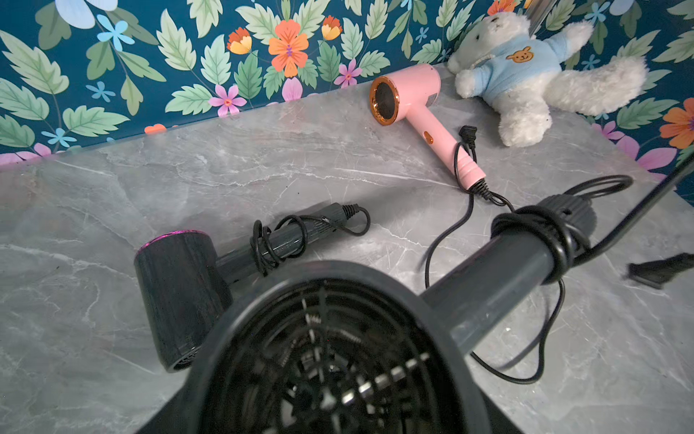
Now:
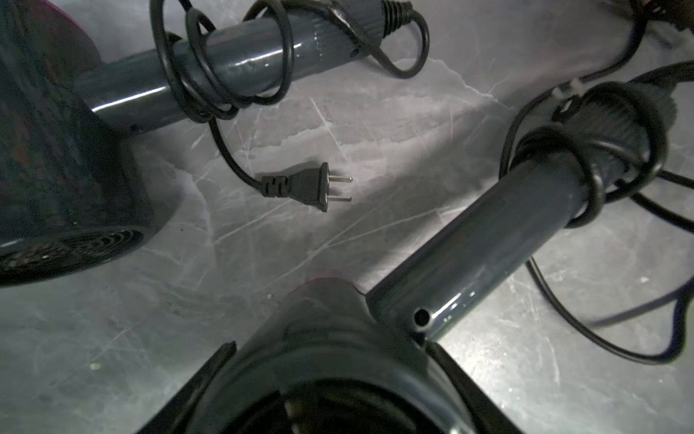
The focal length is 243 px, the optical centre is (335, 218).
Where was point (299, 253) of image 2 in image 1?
hidden
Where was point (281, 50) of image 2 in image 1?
[301, 237]
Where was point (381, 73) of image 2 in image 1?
[348, 233]
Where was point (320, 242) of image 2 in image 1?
hidden
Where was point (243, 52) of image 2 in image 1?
[285, 239]
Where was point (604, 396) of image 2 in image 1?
[503, 406]
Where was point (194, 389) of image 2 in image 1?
on the gripper
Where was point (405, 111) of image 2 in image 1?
[363, 251]
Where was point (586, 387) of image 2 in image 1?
hidden
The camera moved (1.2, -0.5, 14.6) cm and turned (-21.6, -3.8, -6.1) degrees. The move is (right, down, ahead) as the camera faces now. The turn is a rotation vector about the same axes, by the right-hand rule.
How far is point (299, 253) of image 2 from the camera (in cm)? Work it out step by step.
Same point in image 1: hidden, so can't triangulate
Depth by eye ~ 15.3 cm
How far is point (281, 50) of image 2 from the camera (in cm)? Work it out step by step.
Same point in image 1: (301, 237)
Lens distortion: small, but non-square pixels can throw off triangulation
Depth by eye ~ 13.1 cm
